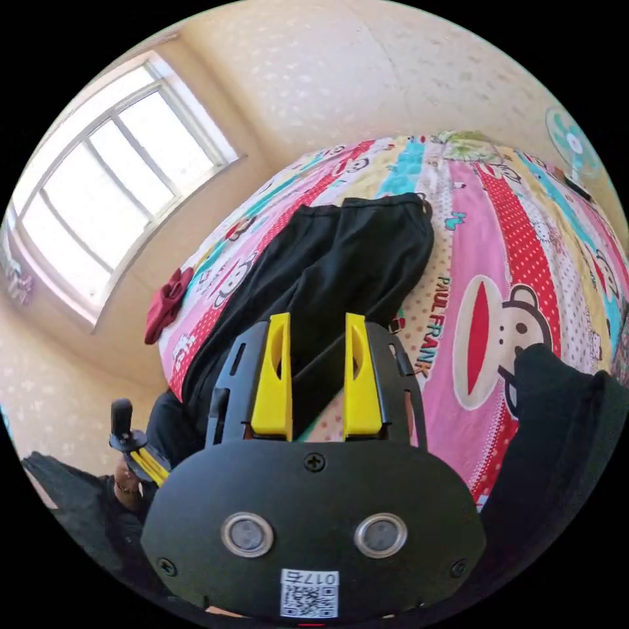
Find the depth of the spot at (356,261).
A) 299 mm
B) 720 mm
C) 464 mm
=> A)
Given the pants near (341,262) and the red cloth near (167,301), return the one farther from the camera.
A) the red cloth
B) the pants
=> A)
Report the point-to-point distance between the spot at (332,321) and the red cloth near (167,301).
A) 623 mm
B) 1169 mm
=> A)
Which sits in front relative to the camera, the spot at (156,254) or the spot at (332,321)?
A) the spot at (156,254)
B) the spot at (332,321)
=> B)
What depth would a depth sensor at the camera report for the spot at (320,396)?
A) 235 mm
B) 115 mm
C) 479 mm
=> A)
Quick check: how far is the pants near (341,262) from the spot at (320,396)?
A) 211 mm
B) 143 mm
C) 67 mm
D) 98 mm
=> A)
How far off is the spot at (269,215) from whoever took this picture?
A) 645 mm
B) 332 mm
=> A)
